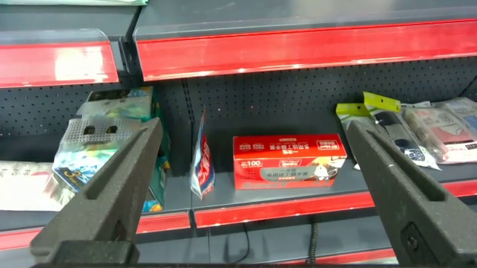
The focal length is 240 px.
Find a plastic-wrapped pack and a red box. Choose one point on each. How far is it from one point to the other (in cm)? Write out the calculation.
Plastic-wrapped pack: pixel (383, 106), depth ≈ 71.1 cm
Red box: pixel (287, 161), depth ≈ 51.5 cm
Offset in the image plane ≈ 35.2 cm
Depth offset = 71.1 - 51.5 = 19.6 cm
Distance = sqrt(offset in the image plane^2 + depth offset^2) = sqrt(35.2^2 + 19.6^2) = 40.3 cm
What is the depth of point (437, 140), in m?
0.635
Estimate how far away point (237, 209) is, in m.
0.577
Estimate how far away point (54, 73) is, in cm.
24.7
